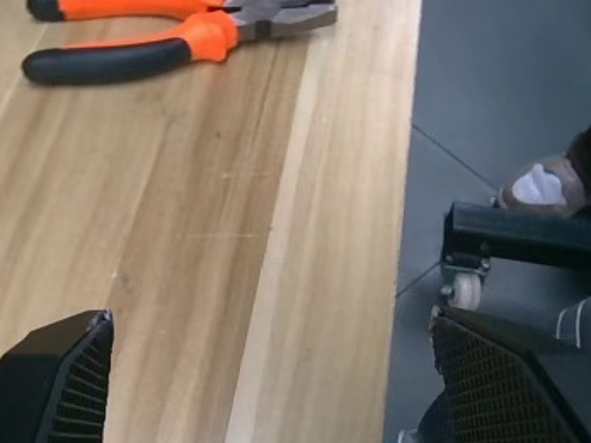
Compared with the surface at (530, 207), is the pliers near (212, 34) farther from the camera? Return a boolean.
false
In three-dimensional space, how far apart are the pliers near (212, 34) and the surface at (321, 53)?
5.4 cm
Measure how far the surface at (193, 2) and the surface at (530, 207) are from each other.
85.7 cm
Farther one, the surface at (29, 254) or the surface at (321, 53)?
the surface at (321, 53)
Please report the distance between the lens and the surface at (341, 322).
25.3 cm
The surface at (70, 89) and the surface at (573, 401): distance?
29.2 cm
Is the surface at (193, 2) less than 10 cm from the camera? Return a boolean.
false
